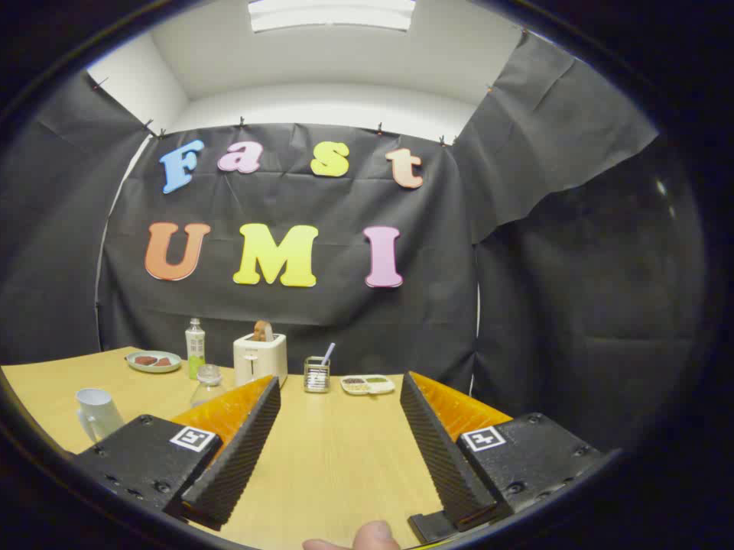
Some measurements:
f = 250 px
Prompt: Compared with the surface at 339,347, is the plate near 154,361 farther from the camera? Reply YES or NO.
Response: NO

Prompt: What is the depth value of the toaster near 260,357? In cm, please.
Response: 57.0 cm

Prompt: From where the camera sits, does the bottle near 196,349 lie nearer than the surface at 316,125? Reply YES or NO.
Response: YES

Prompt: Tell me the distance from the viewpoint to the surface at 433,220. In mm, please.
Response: 1082 mm

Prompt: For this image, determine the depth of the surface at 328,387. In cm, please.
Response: 62.6 cm

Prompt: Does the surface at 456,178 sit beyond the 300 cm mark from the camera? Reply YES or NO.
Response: NO

